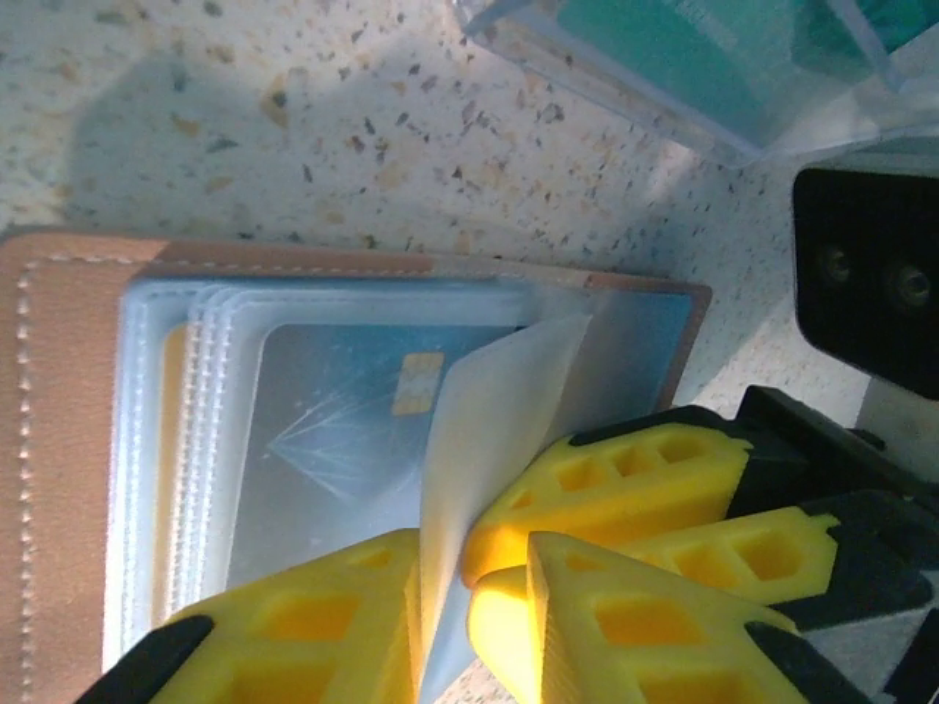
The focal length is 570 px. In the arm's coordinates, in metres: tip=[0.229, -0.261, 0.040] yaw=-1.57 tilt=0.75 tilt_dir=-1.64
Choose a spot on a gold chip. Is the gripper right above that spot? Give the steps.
Gold chip: at (418, 383)
Where the gripper would land: (431, 520)
Gap right in the image ≈ 0.003 m
Gap up in the image ≈ 0.025 m
Image right, in the arm's axes = (cos(yaw), sin(yaw)) = (cos(-1.57), sin(-1.57)) = (0.001, -1.000)
Image up, in the arm's axes = (-sin(yaw), cos(yaw)) = (1.000, 0.001)
Move = gap right · image right + gap up · image up = 0.003 · (0.001, -1.000) + 0.025 · (1.000, 0.001) = (0.025, -0.003) m
New position = tip + move = (0.229, -0.261) + (0.025, -0.003) = (0.254, -0.264) m
Distance to move = √(0.025² + (-0.003)²) = 0.025 m
Lined up (within 0.02 m)? 0.025 ≥ 0.02, so no
